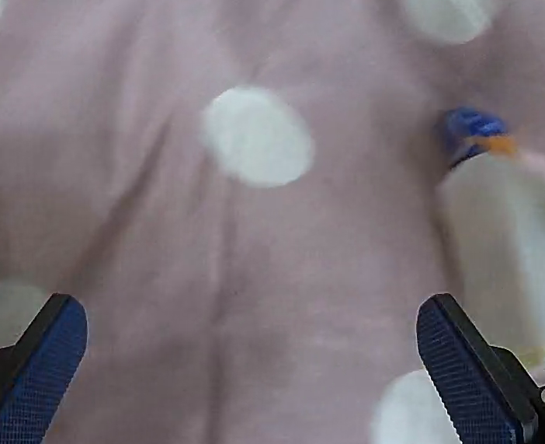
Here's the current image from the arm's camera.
What's the depth of the spot at <304, 237> in this frame?
[A] 15.6 inches
[B] 9.2 inches
[C] 26.4 inches
[D] 5.4 inches
Answer: B
Camera distance of the small packet @ <476, 131>?
[A] 12.2 inches
[B] 7.6 inches
Answer: A
The spot at <419, 85> is how far from the camera?
[A] 13.1 inches
[B] 26.7 inches
Answer: A
What is the depth value of the tissue pack @ <530, 252>?
[A] 16.0 inches
[B] 8.4 inches
Answer: B
